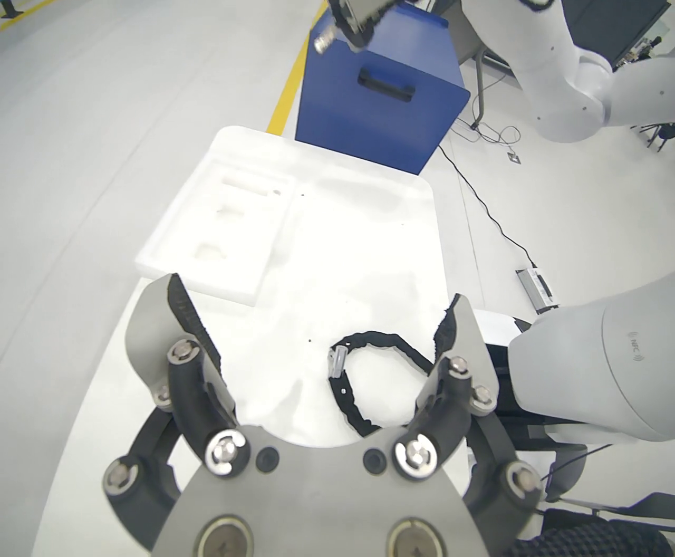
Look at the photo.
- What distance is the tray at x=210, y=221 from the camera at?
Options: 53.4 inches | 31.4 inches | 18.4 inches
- 18.4 inches
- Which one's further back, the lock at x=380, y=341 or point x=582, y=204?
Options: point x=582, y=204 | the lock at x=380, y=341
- point x=582, y=204
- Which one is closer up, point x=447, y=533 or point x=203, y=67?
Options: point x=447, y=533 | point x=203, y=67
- point x=447, y=533
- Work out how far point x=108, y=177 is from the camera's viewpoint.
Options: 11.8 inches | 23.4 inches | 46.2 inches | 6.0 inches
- 46.2 inches
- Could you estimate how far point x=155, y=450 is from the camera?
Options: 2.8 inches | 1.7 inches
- 2.8 inches
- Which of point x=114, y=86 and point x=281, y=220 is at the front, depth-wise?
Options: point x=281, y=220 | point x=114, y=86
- point x=281, y=220
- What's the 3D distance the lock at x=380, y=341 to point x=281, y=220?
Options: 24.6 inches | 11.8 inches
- 11.8 inches
